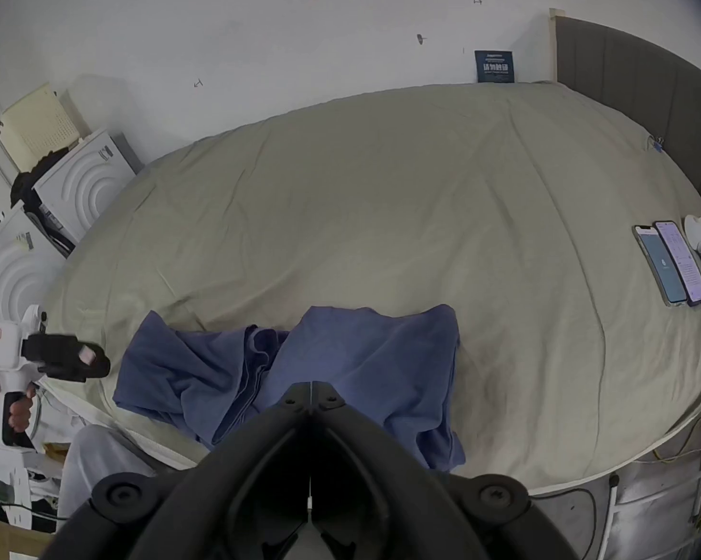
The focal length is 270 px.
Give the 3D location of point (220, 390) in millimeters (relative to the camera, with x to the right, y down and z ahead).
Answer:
(-134, 120, 251)

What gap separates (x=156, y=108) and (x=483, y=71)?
154.6 cm

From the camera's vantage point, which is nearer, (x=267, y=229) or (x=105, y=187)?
(x=267, y=229)

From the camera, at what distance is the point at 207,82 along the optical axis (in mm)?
883

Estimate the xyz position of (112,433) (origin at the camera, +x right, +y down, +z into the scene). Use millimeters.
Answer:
(-362, 253, 267)

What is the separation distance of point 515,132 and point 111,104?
1.818 metres

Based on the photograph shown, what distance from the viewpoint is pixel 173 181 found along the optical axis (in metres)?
0.732

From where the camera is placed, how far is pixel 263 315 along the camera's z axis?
1.080 feet

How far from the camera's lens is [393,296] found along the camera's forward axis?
12.30 inches

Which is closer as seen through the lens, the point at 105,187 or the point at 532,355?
the point at 532,355

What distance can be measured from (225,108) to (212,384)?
4.093ft

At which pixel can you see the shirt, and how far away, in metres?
(373,360), 0.220 metres

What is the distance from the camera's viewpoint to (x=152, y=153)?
1.152 metres

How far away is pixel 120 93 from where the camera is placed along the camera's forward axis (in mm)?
828

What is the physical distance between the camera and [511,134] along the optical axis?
0.476 metres

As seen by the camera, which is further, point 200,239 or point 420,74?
point 420,74

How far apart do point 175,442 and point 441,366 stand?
1.069 ft

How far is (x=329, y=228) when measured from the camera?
405 millimetres
